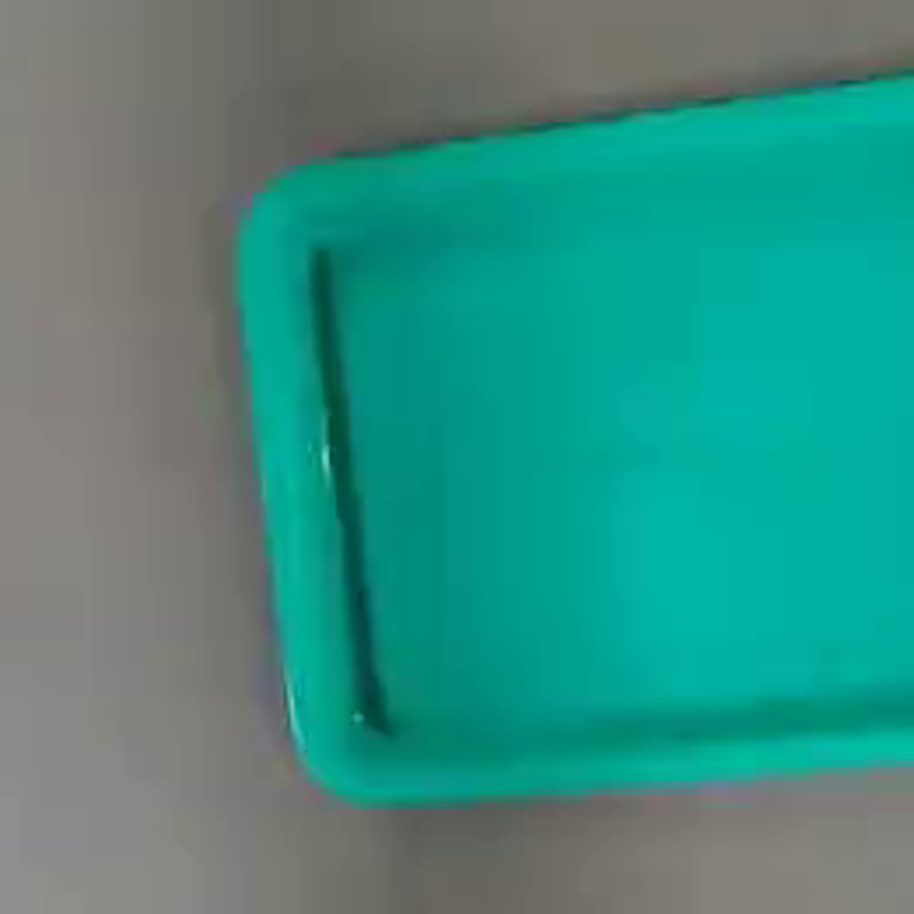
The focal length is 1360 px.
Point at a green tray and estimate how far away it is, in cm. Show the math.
Location: (688, 446)
Edge pixels: (652, 114), (726, 775)
Span in pixels = √((726 - 652)² + (775 - 114)²) = 665 px
Actual span ≈ 26.8 cm
Distance from the camera = focal length × actual span / span in pixels = 1360 × 26.8 / 665 = 54.8 cm
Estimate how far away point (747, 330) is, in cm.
55.9
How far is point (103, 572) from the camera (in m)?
0.608
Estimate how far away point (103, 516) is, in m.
0.606
